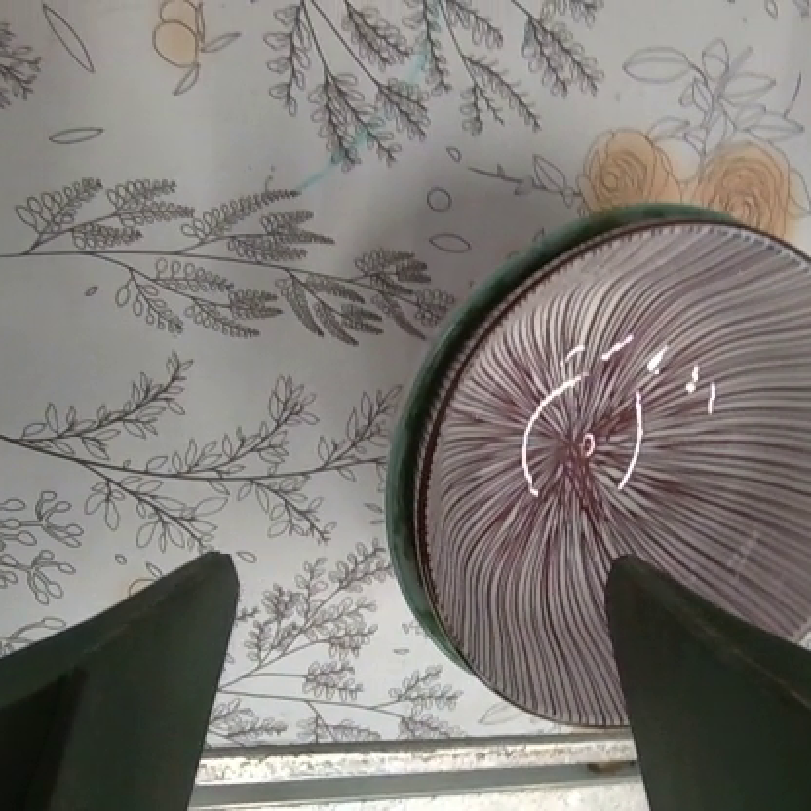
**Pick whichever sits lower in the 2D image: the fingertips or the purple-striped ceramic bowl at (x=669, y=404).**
the fingertips

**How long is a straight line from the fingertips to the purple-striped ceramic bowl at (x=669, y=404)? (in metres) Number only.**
0.094

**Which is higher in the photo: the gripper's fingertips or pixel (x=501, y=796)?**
the gripper's fingertips

